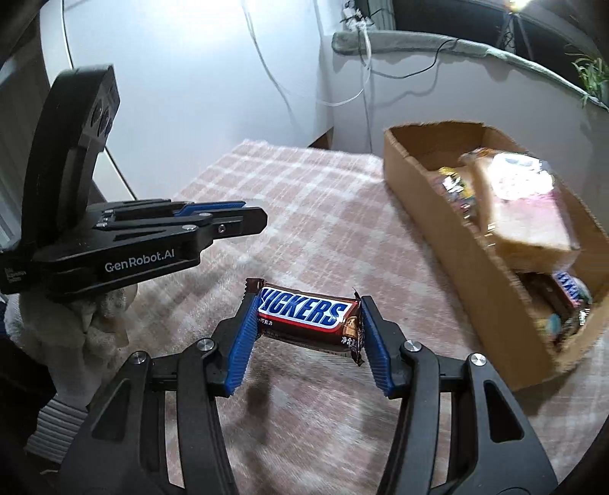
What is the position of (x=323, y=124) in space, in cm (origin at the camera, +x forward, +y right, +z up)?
(66.8, 5.4, 36.2)

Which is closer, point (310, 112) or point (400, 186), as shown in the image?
point (400, 186)

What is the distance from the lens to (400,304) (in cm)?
15.7

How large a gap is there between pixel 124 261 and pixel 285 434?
0.13 metres

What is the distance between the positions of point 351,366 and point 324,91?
2.350 ft

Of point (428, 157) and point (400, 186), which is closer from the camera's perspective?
point (400, 186)

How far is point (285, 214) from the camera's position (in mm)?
245

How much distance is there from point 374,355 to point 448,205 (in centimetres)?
10.7

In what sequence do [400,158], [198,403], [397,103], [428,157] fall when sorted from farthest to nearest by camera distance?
[397,103] > [428,157] > [400,158] > [198,403]

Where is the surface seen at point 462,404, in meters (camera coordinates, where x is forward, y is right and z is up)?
(0.051, 0.053, -0.056)

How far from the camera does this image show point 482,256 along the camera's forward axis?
10.7cm

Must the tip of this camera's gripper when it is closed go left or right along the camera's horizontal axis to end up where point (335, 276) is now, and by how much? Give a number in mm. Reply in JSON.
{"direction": "right", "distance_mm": 22}

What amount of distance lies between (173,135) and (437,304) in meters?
0.41

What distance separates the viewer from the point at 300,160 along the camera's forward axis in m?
0.32

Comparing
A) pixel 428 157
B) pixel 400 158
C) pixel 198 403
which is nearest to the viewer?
pixel 198 403

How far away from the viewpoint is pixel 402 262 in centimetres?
18.1

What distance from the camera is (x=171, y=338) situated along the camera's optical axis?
0.532ft

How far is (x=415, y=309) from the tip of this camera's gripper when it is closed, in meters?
0.08

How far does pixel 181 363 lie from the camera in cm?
6.2

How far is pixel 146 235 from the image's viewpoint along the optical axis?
85 millimetres

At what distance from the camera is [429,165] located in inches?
9.74

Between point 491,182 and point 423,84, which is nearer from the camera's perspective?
point 491,182

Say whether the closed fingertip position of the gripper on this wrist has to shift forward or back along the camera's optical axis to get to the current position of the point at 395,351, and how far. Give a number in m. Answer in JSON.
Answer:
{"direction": "back", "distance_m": 0.057}

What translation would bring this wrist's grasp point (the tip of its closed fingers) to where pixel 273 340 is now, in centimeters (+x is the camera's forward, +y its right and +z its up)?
(2.4, -2.4, -3.4)

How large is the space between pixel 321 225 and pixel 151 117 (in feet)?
1.00

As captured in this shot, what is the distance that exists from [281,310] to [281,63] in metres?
0.55

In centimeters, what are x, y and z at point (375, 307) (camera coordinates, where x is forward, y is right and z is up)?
(10.2, 3.2, -3.1)
